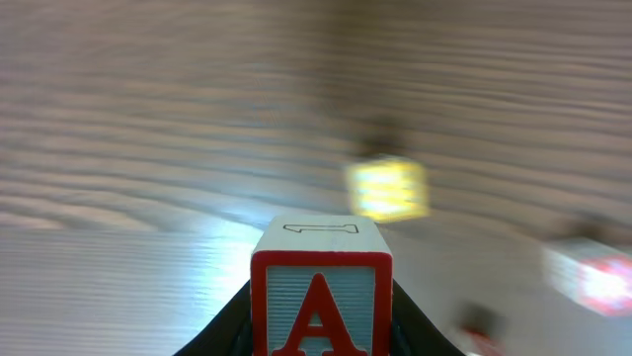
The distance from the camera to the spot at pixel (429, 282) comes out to 216 millimetres.
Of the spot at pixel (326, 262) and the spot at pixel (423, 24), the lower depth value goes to the spot at pixel (326, 262).
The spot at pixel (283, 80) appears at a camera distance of 192 millimetres.
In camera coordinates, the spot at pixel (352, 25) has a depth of 187 millimetres.
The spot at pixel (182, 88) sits 192 millimetres from the camera.
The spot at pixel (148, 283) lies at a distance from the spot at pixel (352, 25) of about 209 millimetres.
